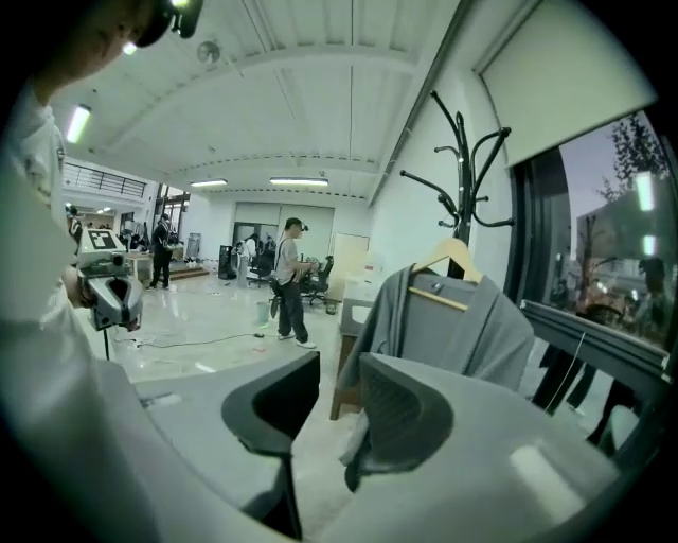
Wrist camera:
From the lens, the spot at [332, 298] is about 386.7 cm away.
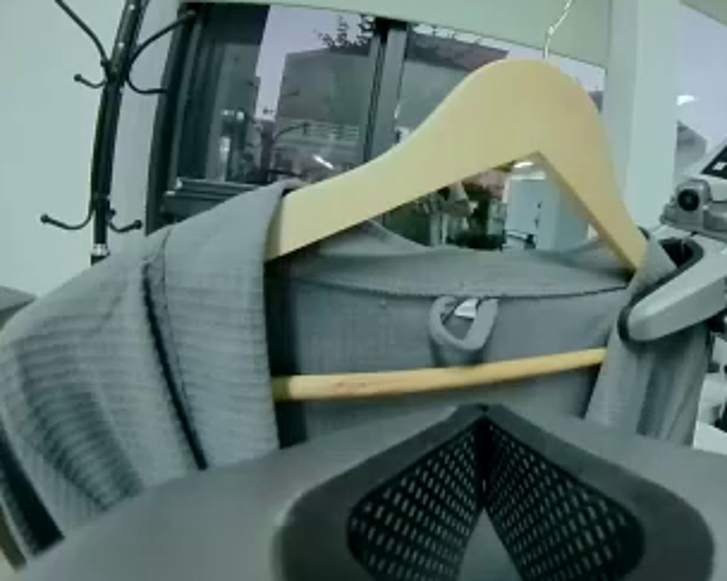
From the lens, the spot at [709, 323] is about 18.9 cm away.
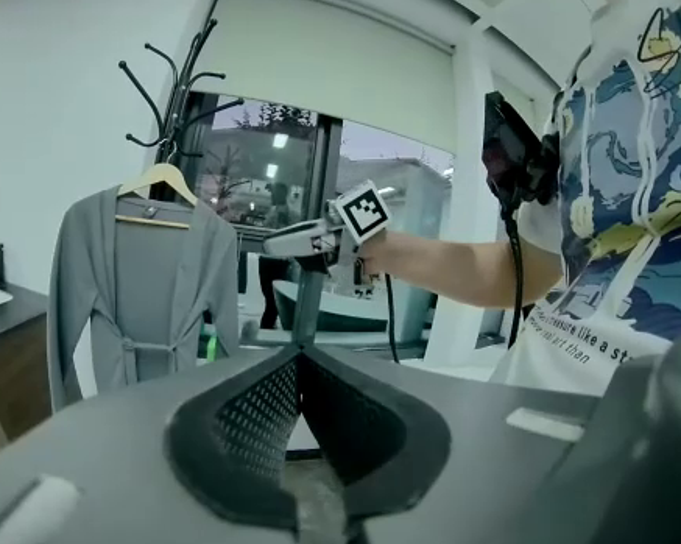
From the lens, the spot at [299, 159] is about 107.0 cm away.
